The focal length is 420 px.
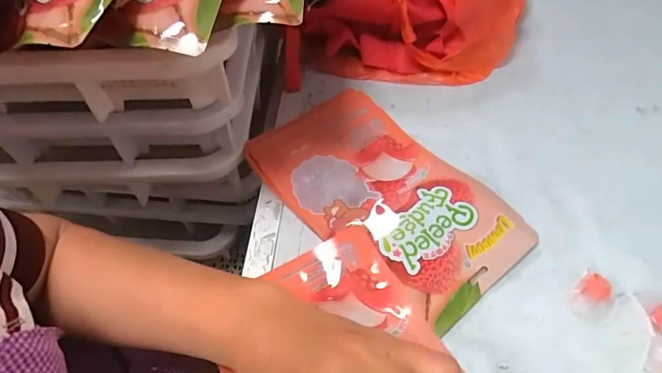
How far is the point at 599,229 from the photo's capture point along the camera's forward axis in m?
0.414

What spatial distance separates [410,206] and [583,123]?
26.3cm

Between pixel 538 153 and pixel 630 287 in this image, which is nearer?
pixel 630 287

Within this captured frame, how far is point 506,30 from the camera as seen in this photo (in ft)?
1.789

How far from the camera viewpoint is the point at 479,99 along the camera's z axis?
50.7 cm

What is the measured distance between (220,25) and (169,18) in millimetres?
37

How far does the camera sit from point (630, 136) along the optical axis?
493 mm

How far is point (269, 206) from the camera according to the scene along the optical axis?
41.5 cm

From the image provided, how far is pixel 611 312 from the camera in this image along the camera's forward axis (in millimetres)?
352

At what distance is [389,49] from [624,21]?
1.239ft

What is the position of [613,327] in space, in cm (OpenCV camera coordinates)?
(23.1, 11.5, 34.6)

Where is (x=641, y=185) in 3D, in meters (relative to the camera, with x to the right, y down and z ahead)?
(0.331, -0.001, 0.451)

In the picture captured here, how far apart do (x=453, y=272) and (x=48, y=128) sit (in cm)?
37.2

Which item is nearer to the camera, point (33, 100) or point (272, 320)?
point (272, 320)

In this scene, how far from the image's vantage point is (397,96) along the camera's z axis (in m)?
0.517

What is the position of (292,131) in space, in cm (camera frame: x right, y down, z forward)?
(-4.1, -5.9, 45.5)

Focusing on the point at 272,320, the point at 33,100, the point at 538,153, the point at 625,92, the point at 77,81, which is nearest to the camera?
the point at 272,320

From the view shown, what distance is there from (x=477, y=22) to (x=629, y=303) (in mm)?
354

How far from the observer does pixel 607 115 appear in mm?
510

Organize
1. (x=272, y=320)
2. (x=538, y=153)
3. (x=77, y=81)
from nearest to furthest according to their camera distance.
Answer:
(x=272, y=320)
(x=77, y=81)
(x=538, y=153)

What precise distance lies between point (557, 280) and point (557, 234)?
0.193ft

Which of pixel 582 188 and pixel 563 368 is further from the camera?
pixel 582 188

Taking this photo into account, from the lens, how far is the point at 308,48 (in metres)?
0.539
